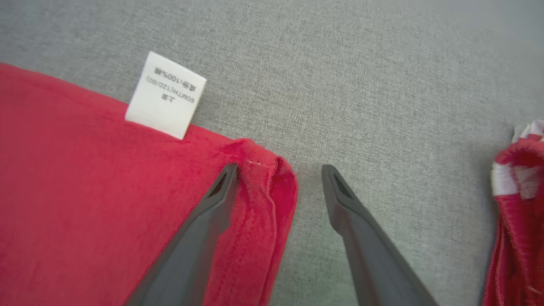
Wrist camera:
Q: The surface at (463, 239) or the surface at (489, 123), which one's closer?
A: the surface at (463, 239)
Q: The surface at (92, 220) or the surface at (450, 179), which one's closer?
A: the surface at (92, 220)
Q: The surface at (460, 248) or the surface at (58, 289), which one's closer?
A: the surface at (58, 289)
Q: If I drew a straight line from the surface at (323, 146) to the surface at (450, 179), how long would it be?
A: 7.9 cm
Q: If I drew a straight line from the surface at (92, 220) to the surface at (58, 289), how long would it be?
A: 2.9 cm
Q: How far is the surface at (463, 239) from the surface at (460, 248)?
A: 0.5 cm
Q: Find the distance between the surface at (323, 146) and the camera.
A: 11.4 cm
